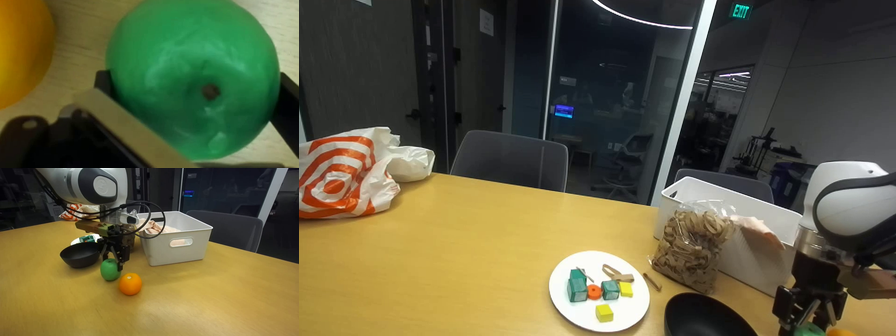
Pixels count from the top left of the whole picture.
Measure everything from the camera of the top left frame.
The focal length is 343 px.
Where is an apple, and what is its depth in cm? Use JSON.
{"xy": [193, 56], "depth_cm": 12.5}
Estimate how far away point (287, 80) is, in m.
0.152
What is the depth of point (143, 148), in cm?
9.2
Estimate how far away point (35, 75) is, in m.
0.173
